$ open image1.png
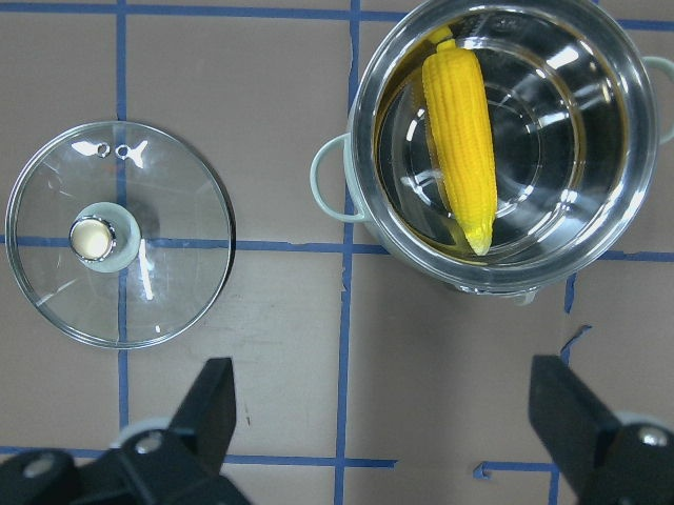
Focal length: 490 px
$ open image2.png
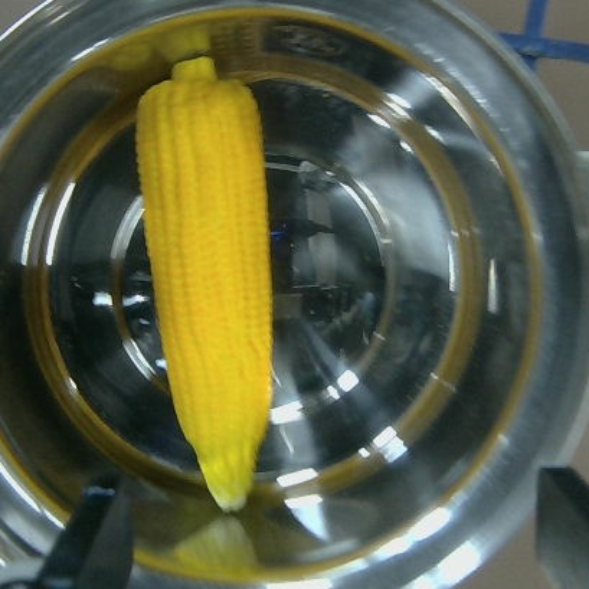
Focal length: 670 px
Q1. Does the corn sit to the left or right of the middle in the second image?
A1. left

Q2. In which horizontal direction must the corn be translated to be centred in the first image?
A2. left

